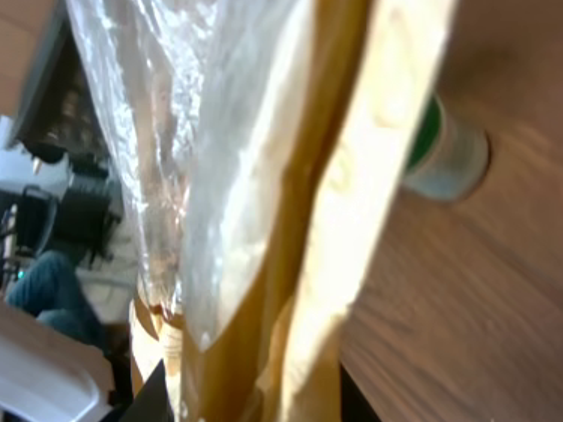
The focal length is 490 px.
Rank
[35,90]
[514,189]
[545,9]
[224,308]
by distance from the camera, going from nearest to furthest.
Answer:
1. [224,308]
2. [514,189]
3. [545,9]
4. [35,90]

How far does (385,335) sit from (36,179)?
371.6 cm

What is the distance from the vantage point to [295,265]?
0.075 metres

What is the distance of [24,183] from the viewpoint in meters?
3.647

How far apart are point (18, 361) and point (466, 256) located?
1.093ft

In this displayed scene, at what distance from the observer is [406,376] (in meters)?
0.363

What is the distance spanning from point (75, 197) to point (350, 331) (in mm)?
3007

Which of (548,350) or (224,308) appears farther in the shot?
(548,350)

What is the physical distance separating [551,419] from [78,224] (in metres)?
3.182

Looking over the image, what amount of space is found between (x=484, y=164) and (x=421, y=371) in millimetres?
157

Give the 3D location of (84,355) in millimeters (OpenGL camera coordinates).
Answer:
(-163, -119, -398)

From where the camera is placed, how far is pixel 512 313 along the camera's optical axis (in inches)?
12.37

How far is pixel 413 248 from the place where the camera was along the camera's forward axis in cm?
39.3

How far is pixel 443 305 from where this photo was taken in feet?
1.166

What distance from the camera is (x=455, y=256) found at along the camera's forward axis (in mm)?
359

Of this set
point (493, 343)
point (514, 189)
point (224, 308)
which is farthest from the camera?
point (514, 189)

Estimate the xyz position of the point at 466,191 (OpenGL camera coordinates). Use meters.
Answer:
(0.138, 0.015, -0.369)

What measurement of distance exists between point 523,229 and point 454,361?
100mm

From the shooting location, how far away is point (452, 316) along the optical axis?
34.7cm

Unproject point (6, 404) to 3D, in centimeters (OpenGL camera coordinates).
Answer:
(-20.5, -14.4, -35.6)

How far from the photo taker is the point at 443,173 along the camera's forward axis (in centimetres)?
34.3

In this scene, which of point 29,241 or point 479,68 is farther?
point 29,241

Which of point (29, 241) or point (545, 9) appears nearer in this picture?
point (545, 9)
